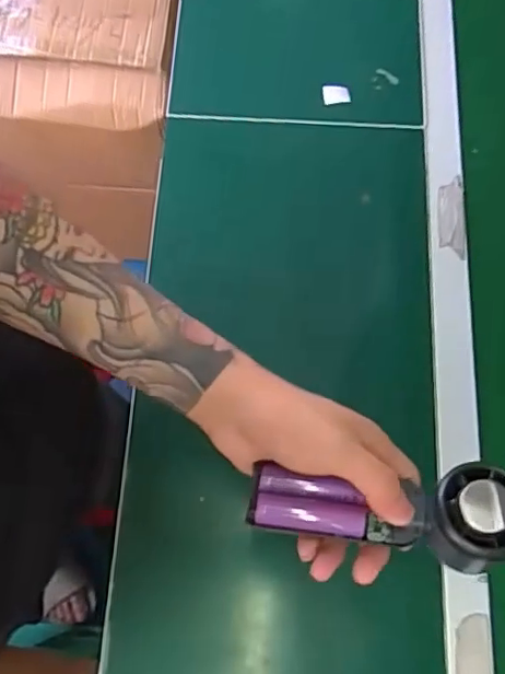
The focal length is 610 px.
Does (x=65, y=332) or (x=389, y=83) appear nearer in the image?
(x=65, y=332)

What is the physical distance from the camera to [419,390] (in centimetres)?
93.9

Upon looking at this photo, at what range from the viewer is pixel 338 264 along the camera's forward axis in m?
0.870

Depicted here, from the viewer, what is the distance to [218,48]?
108.7cm

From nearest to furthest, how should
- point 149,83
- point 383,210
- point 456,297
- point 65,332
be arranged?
point 65,332 → point 456,297 → point 383,210 → point 149,83

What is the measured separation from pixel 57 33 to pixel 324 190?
0.530 meters

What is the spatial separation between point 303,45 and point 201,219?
41.6 centimetres

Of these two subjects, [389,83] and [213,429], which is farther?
[389,83]

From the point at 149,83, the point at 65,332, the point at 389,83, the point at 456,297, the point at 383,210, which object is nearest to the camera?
the point at 65,332

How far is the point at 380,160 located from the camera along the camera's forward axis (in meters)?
0.738

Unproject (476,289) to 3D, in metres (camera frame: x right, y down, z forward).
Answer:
(0.248, -0.053, 0.665)

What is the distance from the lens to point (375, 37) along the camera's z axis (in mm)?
1005

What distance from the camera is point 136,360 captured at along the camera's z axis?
369 mm

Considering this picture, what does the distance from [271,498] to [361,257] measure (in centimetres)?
54.6

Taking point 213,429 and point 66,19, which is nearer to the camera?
point 213,429

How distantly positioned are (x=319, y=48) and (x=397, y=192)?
41.6 centimetres

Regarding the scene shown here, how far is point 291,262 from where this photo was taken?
87.7 cm

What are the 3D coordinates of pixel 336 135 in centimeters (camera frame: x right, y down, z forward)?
(10.0, -23.8, 71.9)

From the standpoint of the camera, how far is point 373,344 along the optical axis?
93.0 centimetres

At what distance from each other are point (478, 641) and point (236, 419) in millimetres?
345

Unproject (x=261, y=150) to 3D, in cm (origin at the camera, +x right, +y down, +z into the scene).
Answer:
(1.3, -23.0, 75.4)

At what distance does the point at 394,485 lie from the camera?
349 mm

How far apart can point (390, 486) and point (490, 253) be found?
41.7 centimetres
